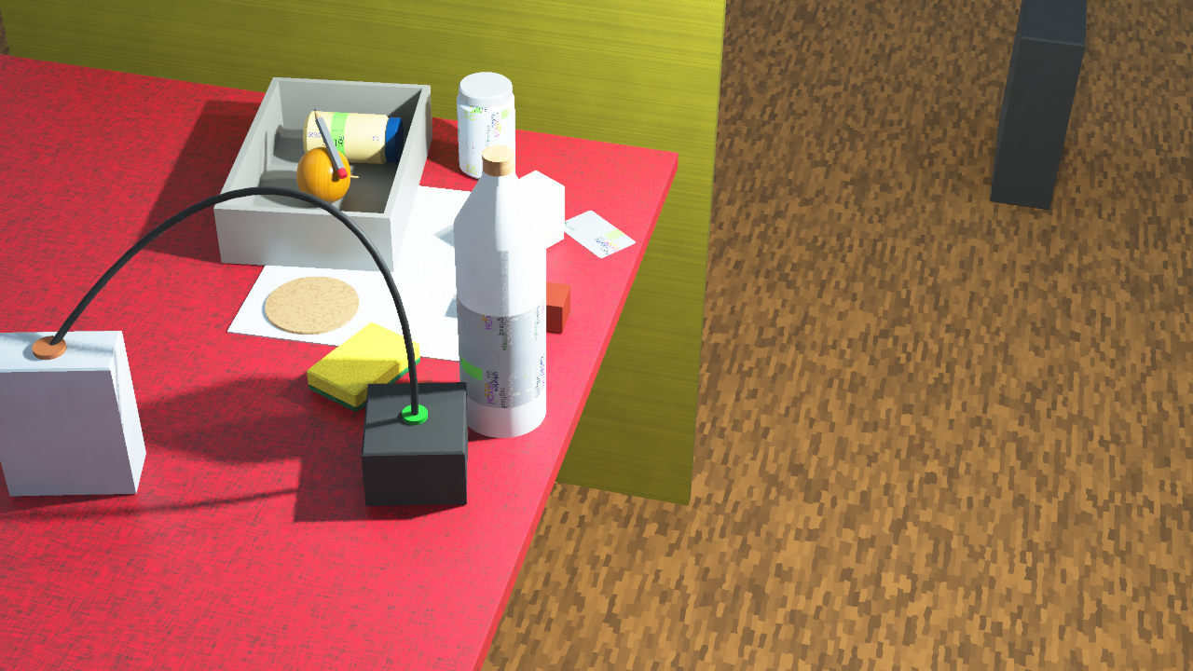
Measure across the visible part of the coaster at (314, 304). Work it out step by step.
True size ≈ 10.2 cm
Endpoints: (266, 310), (358, 300)
Apparent size = √((358 − 266)² + (310 − 300)²) = 93 px
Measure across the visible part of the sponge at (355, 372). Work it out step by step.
True size ≈ 10.7 cm
Endpoints: (324, 396), (402, 337)
Apparent size = √((402 − 324)² + (396 − 337)²) = 98 px
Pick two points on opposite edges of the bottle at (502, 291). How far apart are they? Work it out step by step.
True size ≈ 8.6 cm
Endpoints: (456, 291), (545, 291)
Apparent size = 545 − 456 = 89 px
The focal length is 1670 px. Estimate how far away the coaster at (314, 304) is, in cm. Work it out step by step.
Distance from the camera = focal length × true size / apparent size = 1670 × 10.2 / 93 = 183.2 cm
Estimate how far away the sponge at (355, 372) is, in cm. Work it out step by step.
Distance from the camera = focal length × true size / apparent size = 1670 × 10.7 / 98 = 182.3 cm
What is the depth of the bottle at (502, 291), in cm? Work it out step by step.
Distance from the camera = focal length × true size / apparent size = 1670 × 8.6 / 89 = 161.4 cm
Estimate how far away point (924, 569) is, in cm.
271.8
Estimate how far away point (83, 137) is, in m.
2.142
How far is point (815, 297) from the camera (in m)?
3.297
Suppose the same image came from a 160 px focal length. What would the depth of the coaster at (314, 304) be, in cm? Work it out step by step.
Distance from the camera = focal length × true size / apparent size = 160 × 10.2 / 93 = 17.5 cm
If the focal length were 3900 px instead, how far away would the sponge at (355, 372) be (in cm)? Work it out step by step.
Distance from the camera = focal length × true size / apparent size = 3900 × 10.7 / 98 = 425.8 cm
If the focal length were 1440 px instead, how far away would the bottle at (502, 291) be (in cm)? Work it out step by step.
Distance from the camera = focal length × true size / apparent size = 1440 × 8.6 / 89 = 139.1 cm
